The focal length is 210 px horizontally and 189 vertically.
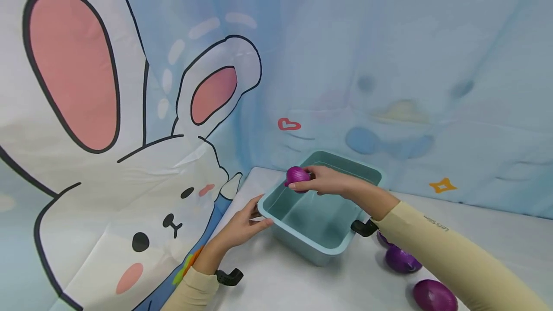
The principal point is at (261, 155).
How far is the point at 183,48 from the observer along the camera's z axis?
427 mm

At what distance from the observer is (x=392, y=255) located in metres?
0.518

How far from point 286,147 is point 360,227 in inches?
15.43

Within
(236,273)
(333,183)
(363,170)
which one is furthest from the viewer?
(363,170)

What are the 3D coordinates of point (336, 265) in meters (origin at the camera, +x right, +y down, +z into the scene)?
(0.196, 0.320, 0.555)

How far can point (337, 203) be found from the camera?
27.46 inches

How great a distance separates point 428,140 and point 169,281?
29.55 inches

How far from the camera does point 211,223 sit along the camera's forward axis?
25.87 inches

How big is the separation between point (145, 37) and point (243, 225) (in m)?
0.452

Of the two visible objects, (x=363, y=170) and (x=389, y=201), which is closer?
(x=389, y=201)

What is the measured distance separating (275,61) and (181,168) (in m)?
0.361

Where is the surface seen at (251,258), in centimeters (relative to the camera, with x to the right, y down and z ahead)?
(-2.8, 31.7, 58.7)

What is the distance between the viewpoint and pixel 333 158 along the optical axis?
26.56 inches

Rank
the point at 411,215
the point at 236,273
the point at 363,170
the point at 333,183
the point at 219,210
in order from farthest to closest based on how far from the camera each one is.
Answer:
1. the point at 219,210
2. the point at 363,170
3. the point at 236,273
4. the point at 333,183
5. the point at 411,215

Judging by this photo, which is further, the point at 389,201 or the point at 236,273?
the point at 236,273

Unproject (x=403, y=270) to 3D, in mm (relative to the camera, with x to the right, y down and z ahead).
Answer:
(340, 305, 508)

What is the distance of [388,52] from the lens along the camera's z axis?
0.424 m

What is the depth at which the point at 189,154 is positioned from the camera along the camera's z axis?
0.485 metres

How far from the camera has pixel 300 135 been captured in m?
0.673

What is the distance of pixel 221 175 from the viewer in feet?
2.096

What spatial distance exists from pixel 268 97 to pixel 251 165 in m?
0.357

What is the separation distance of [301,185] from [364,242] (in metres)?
0.327

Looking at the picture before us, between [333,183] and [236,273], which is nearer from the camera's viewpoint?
[333,183]
